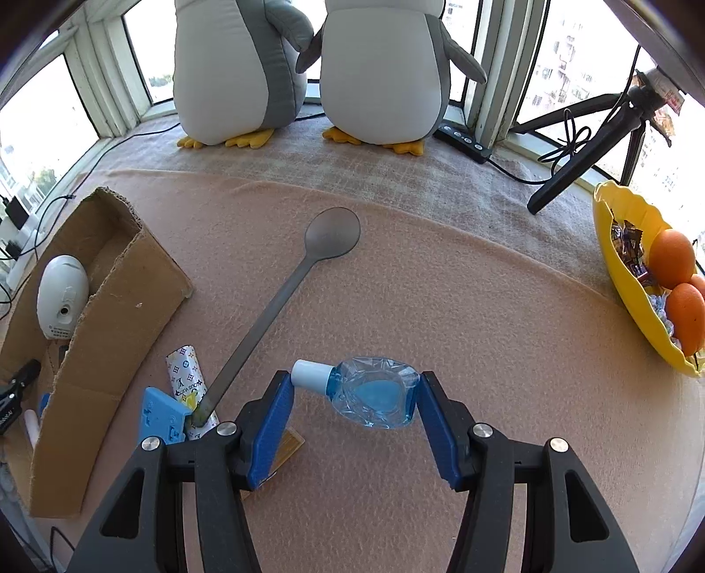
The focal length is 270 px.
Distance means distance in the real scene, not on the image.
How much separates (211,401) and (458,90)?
1.291ft

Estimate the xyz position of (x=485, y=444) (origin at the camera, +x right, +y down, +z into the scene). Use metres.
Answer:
(0.039, 0.041, 0.067)

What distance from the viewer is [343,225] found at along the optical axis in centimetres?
18.4

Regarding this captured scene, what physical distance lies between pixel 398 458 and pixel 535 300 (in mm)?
139

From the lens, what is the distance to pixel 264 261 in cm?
17.7

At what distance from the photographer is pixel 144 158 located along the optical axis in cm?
27.3

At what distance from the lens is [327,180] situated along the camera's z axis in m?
0.216

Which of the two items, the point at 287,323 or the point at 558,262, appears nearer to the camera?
the point at 287,323

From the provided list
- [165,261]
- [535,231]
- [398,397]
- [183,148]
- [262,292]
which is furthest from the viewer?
[183,148]

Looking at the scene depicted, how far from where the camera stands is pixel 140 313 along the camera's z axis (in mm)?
126

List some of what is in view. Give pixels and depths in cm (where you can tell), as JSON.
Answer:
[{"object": "blue block", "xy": [161, 417], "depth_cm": 11.6}, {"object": "grey spoon", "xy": [282, 300], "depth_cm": 16.4}, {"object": "patterned tube", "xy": [187, 379], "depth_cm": 13.2}, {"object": "small clear blue bottle", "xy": [374, 397]}, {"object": "box", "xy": [110, 318]}, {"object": "yellow bowl", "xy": [625, 282]}]

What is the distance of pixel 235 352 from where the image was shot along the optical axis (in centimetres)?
15.0

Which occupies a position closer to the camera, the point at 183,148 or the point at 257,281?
the point at 257,281

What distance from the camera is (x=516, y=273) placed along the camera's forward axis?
172 millimetres

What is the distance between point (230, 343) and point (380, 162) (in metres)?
0.199

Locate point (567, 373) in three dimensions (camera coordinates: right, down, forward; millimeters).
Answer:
(145, 45, 138)

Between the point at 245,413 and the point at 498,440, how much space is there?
8.3 centimetres

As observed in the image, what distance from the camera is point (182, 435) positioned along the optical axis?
114mm
